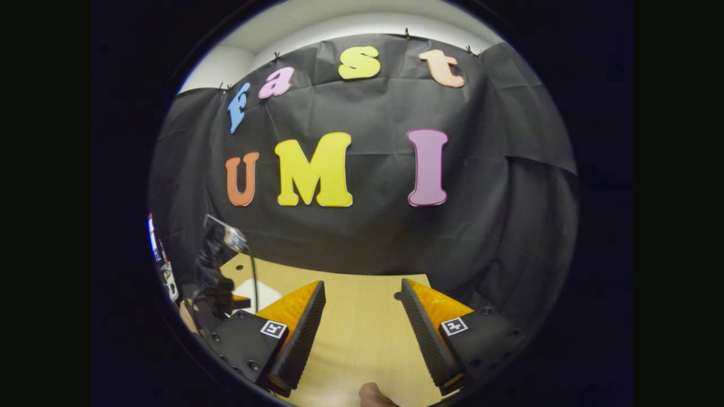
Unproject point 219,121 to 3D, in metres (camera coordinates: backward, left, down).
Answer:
(-0.761, 0.889, -0.716)

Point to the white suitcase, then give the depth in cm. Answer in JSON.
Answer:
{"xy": [265, 297], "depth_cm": 64.1}

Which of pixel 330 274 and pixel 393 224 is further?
pixel 330 274

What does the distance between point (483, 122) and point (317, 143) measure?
727 mm

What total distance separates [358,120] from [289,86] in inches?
16.79

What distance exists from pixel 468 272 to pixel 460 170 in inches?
22.20

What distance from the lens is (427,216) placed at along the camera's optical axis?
68.9 cm

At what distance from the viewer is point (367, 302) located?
655mm

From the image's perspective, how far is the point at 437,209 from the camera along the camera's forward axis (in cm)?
67.9

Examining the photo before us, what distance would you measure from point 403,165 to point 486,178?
39.5 cm

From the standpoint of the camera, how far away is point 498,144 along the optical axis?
0.59m

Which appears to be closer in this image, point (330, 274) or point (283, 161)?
point (283, 161)

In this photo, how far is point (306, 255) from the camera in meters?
0.83

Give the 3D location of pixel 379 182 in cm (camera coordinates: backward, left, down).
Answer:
(-64.7, -7.8, -15.5)

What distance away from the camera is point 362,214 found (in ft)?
2.27

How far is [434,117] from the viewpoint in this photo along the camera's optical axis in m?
0.56

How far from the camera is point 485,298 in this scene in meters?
0.82

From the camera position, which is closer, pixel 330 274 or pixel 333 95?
pixel 333 95
